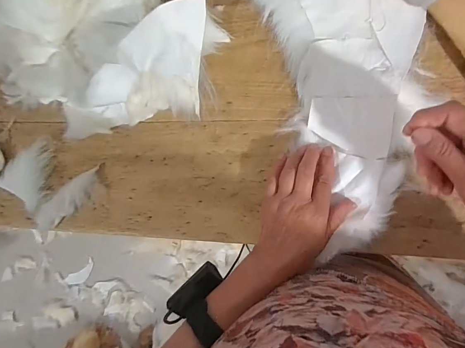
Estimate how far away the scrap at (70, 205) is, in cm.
42.7
